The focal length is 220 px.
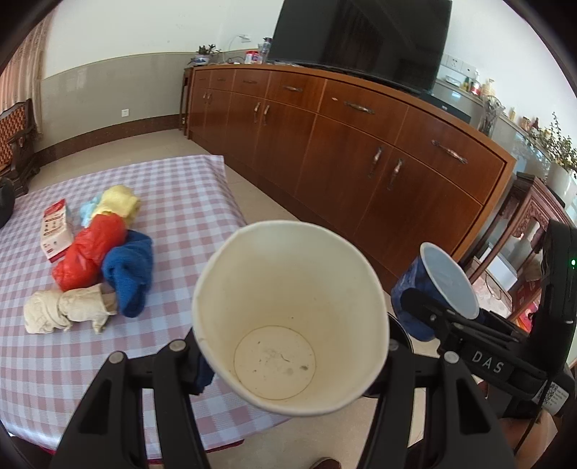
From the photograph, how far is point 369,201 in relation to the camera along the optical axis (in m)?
0.823

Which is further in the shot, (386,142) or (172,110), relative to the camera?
(172,110)

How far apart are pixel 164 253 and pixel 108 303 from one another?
0.106 metres

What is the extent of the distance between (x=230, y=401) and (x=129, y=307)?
11.0 cm

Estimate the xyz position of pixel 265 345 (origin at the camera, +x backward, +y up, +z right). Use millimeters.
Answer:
(-116, -57, -9)

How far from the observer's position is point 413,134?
587 mm

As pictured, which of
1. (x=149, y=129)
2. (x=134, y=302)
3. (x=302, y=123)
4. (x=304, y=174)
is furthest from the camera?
(x=149, y=129)

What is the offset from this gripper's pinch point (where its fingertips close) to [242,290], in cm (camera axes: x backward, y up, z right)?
(2.9, 1.4, -1.8)

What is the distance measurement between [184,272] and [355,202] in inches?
31.33

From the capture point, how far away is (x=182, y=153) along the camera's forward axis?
1.638 metres

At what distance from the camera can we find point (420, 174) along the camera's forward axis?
624mm

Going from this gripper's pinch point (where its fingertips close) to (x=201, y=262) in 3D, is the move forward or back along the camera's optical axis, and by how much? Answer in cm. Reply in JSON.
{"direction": "forward", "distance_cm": 11.2}

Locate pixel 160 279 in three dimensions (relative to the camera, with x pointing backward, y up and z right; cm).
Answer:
(-21.2, -3.7, -13.2)

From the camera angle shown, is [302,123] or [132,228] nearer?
[132,228]

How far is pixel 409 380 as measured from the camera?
0.182 ft

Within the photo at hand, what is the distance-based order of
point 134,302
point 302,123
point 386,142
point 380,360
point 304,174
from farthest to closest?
point 304,174 → point 302,123 → point 386,142 → point 134,302 → point 380,360

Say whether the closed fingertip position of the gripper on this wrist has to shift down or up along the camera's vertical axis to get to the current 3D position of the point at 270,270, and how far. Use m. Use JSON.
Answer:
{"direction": "up", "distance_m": 0.023}

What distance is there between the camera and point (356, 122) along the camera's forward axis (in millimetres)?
727

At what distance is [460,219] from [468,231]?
5.3 cm

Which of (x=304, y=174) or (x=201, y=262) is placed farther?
(x=304, y=174)

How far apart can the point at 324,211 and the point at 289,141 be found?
0.395m

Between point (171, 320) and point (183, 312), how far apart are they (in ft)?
0.049

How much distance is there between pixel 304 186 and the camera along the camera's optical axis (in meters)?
1.049

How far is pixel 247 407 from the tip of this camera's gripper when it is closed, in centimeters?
9.8

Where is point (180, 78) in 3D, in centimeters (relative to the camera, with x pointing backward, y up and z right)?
(-175.1, 188.5, -114.6)

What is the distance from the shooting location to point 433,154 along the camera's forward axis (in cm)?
56.1

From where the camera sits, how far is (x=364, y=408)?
1.674 ft
